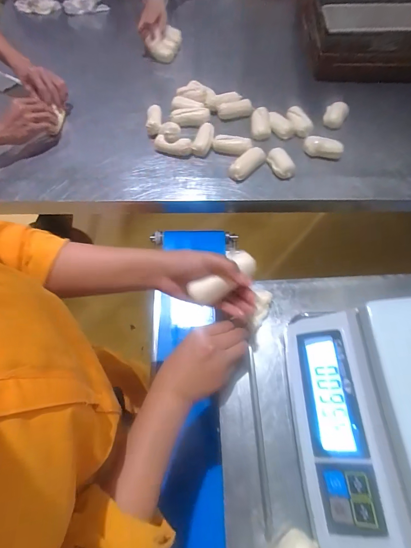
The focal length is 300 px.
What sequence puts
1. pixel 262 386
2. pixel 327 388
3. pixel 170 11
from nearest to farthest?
pixel 327 388
pixel 262 386
pixel 170 11

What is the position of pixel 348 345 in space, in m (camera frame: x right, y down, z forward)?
(0.169, 0.085, 0.356)

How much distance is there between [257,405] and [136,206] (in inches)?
19.96

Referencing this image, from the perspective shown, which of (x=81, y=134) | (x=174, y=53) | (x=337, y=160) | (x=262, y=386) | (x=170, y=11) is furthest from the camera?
(x=170, y=11)

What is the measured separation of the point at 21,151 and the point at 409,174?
93.8 cm

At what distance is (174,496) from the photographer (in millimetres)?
496

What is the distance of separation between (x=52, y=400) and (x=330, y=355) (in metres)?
0.30

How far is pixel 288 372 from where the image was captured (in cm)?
38.7

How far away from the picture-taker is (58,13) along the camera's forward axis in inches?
45.69

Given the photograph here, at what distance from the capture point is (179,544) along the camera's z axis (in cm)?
46.8

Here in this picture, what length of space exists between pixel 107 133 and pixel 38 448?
843 millimetres

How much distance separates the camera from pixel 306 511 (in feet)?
1.07

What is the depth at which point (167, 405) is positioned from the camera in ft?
1.16

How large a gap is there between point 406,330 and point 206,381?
23.6 centimetres

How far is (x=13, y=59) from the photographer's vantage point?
0.81m

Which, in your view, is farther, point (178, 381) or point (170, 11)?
point (170, 11)

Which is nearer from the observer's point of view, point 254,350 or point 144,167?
point 254,350

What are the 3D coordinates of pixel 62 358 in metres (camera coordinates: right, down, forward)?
(-0.116, 0.069, 0.244)

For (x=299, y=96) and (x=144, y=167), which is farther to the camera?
(x=299, y=96)

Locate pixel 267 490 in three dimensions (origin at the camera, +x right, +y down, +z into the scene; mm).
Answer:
(74, 256, 354)

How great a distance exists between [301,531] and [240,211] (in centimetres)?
49.8

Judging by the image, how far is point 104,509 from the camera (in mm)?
270

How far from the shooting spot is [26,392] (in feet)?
0.64
